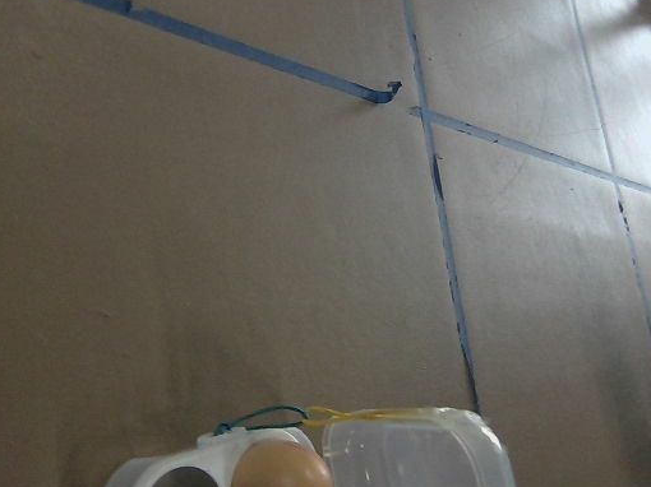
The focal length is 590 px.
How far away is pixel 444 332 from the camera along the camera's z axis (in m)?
0.46

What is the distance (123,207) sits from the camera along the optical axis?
0.29 metres

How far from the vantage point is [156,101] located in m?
0.32

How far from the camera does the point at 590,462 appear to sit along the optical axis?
568mm

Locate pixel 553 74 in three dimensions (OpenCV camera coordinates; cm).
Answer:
(27.2, -20.2, 72.7)

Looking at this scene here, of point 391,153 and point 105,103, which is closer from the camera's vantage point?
point 105,103

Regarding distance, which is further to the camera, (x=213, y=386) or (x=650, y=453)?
(x=650, y=453)

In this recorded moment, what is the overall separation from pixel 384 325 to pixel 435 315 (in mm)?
61

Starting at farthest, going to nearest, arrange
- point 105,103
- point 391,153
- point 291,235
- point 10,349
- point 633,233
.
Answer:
point 633,233
point 391,153
point 291,235
point 105,103
point 10,349

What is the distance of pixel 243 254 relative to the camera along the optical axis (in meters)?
0.34

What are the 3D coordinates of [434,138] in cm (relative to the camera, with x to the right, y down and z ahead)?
(9.2, -8.9, 50.8)

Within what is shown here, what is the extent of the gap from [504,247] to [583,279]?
158mm

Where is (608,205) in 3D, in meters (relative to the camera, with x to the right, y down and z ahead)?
(0.348, -0.046, 0.751)

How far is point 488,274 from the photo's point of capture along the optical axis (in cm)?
51.9

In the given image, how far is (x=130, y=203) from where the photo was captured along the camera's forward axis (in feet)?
0.97

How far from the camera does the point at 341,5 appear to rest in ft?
1.51

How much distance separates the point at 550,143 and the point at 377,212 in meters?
0.33

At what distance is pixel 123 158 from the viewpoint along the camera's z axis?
29.9cm

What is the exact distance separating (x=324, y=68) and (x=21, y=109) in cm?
22.2

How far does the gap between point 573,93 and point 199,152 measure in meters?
0.58

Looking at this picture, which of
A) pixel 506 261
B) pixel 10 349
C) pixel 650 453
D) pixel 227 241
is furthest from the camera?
pixel 650 453

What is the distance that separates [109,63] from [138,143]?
4.4 cm
